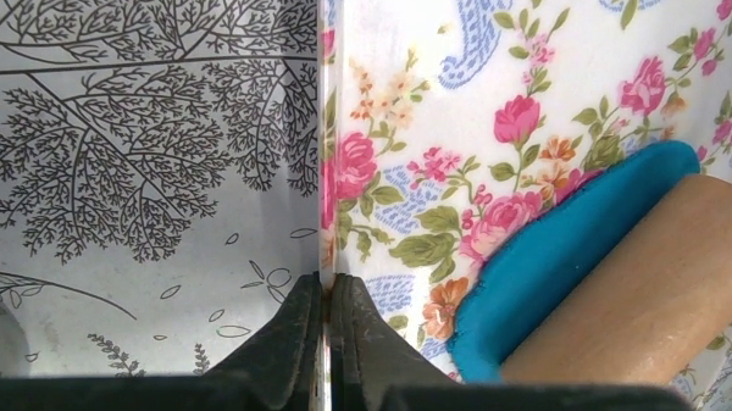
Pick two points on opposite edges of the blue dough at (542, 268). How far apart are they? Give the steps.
True span ~ 10.5 cm
Opposite edges: (454, 360), (664, 141)
Span in pixels = sqrt((664 - 454)**2 + (360 - 141)**2) = 303 px
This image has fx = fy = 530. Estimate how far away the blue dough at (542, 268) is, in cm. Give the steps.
Depth = focal length * true span / span in pixels = 530 * 10.5 / 303 = 18.4 cm
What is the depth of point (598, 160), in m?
0.17
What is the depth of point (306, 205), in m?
0.14
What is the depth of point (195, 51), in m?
0.11
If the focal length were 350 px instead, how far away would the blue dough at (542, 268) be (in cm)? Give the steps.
Depth = focal length * true span / span in pixels = 350 * 10.5 / 303 = 12.1 cm
